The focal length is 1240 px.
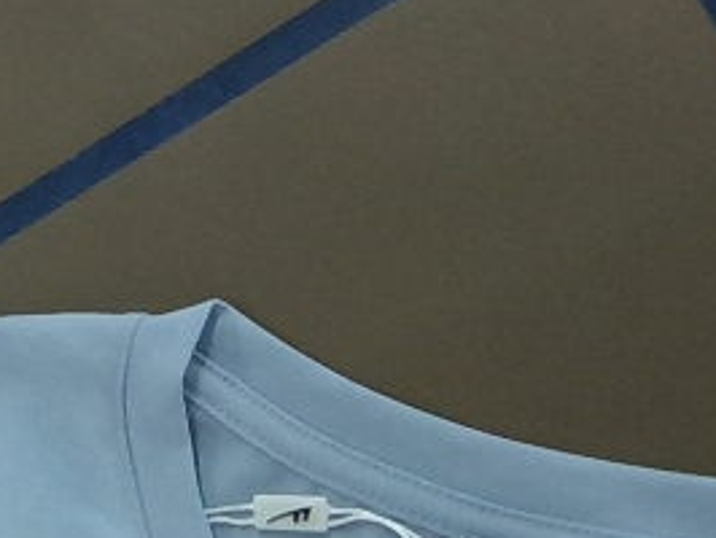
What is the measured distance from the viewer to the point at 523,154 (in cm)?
29.8

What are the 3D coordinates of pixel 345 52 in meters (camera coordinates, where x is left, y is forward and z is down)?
(0.003, 0.308, -0.054)

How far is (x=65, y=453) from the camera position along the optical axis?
0.314 metres

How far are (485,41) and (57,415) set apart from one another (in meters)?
0.142

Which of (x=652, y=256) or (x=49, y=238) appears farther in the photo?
(x=49, y=238)

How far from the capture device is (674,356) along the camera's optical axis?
28.9 cm

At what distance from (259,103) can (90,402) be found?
87 millimetres

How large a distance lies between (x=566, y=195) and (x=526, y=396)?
0.047 metres

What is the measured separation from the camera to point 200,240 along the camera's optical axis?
0.312m

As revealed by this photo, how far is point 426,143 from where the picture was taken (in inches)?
11.91

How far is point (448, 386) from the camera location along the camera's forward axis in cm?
29.8

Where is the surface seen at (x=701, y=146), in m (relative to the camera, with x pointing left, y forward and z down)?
(-0.076, 0.289, -0.028)

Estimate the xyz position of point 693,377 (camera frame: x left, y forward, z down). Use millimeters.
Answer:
(-73, 288, 24)

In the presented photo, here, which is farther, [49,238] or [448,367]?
[49,238]

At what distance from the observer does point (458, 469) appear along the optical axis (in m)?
0.291

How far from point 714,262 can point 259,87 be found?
114 mm

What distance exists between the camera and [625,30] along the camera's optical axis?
29.4 centimetres

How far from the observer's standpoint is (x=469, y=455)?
0.954 ft

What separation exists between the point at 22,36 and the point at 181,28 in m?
0.046
